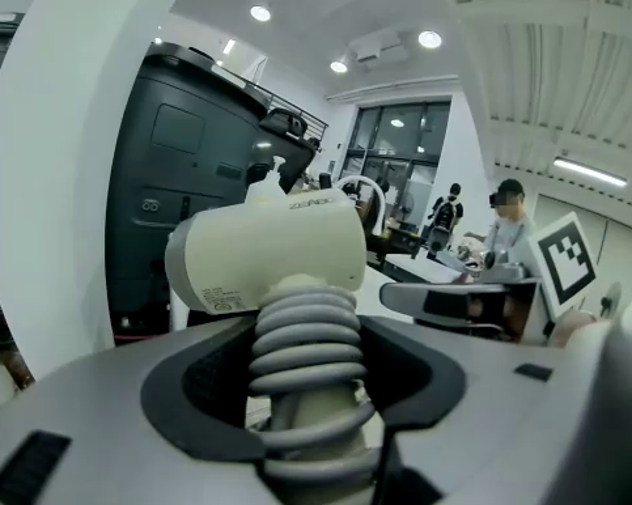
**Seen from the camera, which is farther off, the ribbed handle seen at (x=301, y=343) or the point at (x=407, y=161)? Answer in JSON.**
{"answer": "point at (x=407, y=161)"}

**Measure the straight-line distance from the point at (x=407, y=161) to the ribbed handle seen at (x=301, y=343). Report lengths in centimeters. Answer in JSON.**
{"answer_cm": 592.1}

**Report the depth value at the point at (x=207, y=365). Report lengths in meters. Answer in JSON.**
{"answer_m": 0.071}

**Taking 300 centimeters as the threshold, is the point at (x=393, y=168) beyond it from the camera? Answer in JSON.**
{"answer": true}

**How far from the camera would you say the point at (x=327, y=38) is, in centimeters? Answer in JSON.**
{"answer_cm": 322.6}

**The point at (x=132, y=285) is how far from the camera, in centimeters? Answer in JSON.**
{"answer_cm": 52.8}

